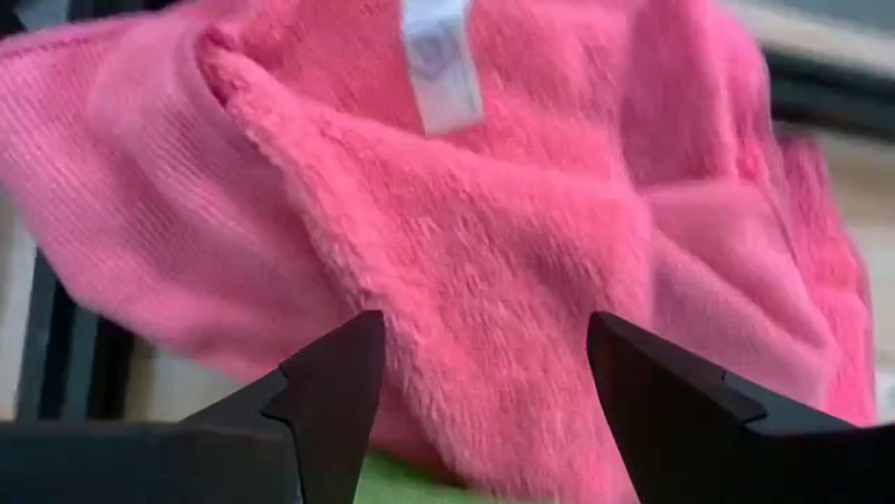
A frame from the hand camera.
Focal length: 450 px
1. How much farther forward along the tool axis is the pink towel at [246, 203] than the fingertips?
0.7 inches.
2. Left/right offset of the pink towel at [246, 203] with respect to the end effector?
Left: 2.5 inches.
3. Is the pink towel at [246, 203] higher or lower than the gripper's aim point in the wrist camera, and by what distance?
Up: 1.1 inches.
